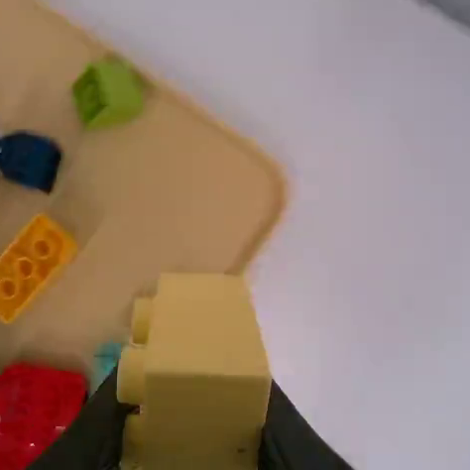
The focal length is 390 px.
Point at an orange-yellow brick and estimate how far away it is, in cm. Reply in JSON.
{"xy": [25, 267], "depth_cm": 23.7}
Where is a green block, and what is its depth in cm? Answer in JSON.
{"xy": [107, 93], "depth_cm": 23.4}
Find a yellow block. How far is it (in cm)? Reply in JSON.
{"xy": [201, 366], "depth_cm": 6.3}
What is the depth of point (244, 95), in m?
0.268
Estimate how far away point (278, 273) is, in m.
0.262
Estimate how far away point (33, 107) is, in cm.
26.4
